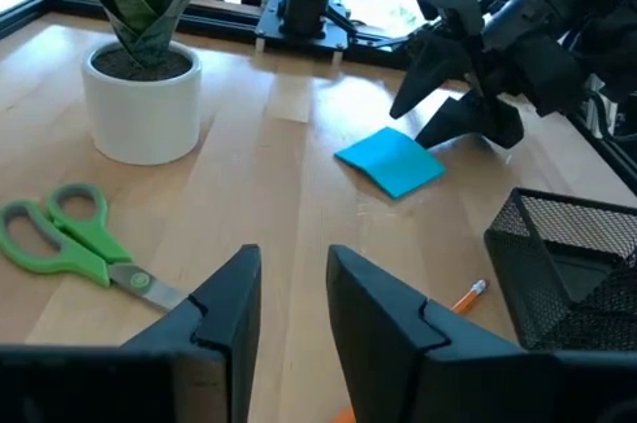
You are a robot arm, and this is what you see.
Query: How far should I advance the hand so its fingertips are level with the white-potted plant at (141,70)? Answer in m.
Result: 0.250 metres
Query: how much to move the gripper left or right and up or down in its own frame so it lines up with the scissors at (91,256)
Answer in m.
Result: Left 0.114 metres, down 0.073 metres
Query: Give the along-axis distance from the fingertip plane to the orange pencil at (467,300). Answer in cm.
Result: 14.2 centimetres
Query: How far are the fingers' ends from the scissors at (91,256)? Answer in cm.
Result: 19.4 centimetres
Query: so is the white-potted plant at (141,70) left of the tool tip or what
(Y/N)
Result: Y
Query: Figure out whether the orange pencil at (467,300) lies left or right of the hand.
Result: Right
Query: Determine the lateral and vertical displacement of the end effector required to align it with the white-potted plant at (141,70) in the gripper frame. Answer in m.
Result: Left 0.102 metres, up 0.033 metres
